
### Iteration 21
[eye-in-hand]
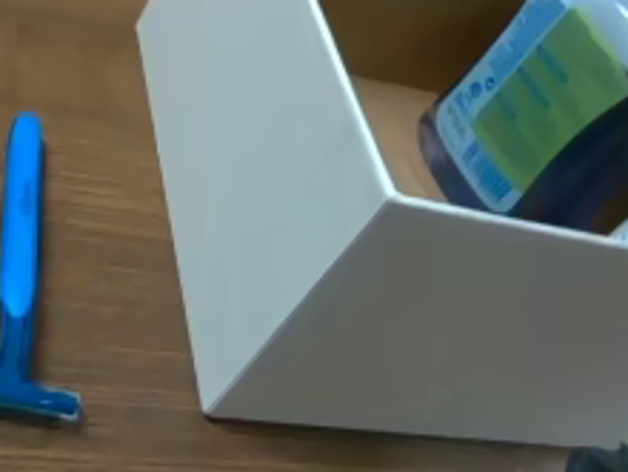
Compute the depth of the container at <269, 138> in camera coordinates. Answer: approx. 260 mm
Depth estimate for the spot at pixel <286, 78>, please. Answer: approx. 256 mm
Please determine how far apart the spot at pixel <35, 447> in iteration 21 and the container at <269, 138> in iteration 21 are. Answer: approx. 105 mm
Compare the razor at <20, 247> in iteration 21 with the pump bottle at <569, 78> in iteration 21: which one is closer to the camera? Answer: the razor

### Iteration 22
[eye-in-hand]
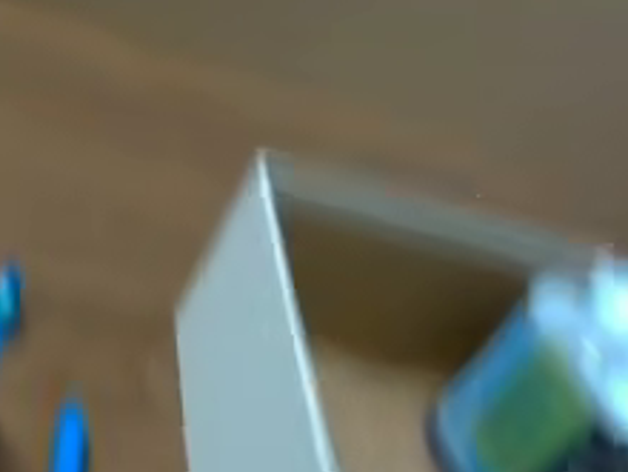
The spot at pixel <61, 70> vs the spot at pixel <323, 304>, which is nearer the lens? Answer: the spot at pixel <323, 304>
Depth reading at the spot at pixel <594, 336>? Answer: approx. 409 mm
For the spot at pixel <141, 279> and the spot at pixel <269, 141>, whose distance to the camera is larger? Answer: the spot at pixel <269, 141>

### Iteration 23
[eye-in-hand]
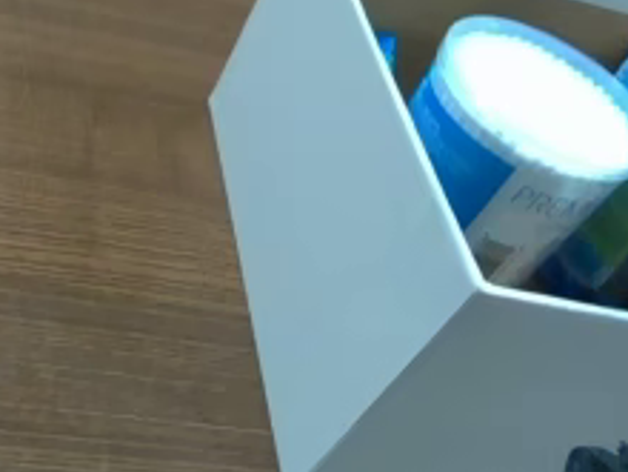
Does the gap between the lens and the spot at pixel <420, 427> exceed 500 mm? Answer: nope
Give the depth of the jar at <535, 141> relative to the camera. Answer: approx. 323 mm
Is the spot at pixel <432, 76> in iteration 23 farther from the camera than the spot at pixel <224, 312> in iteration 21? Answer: yep
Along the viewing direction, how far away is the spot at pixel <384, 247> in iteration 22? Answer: approx. 445 mm
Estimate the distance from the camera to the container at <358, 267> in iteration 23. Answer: approx. 261 mm
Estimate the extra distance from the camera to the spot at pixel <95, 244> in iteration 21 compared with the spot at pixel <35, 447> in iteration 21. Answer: approx. 55 mm
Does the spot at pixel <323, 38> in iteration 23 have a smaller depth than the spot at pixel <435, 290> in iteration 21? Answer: nope
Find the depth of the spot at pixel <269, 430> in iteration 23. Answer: approx. 297 mm
